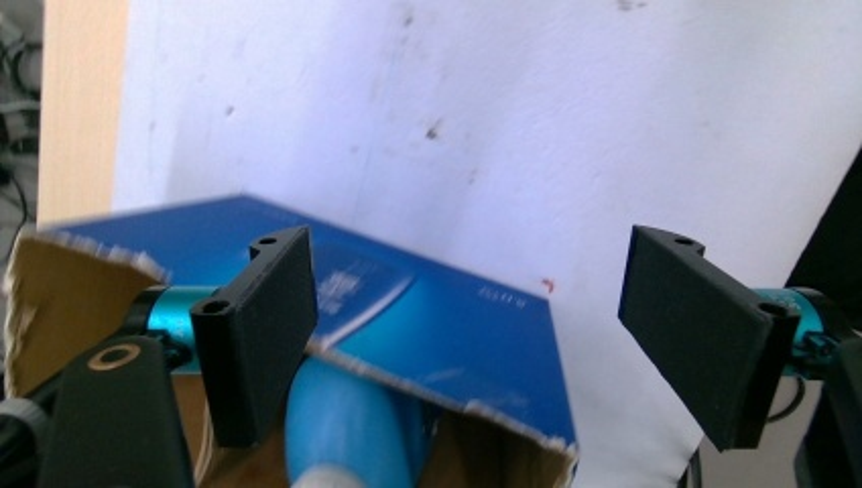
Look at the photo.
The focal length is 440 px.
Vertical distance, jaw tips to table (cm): 20.7
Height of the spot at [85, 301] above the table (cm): 12.9
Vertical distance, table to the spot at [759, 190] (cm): 0.0
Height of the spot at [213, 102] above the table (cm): 0.0
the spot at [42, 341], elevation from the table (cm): 15.1
